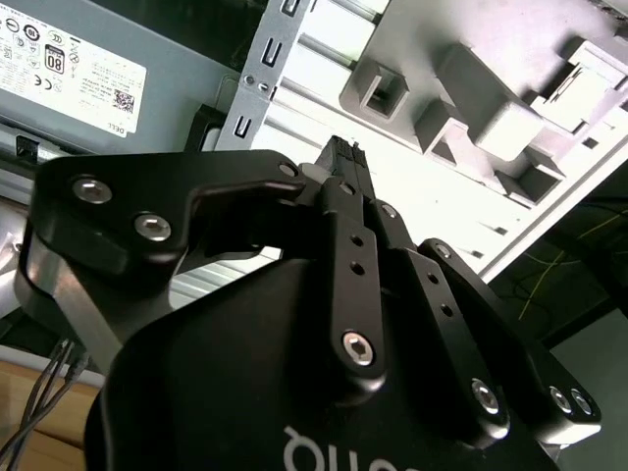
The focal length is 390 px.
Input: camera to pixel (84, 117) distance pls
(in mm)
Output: It's 204 mm away.
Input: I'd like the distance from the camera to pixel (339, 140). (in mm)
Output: 169 mm or so.
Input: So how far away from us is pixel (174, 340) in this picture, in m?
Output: Close to 0.063 m.
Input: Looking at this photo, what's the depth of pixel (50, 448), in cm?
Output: Close to 106.2 cm.
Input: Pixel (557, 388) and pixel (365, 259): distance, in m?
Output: It's about 0.055 m.
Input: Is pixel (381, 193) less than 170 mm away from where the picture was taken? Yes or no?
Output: No.
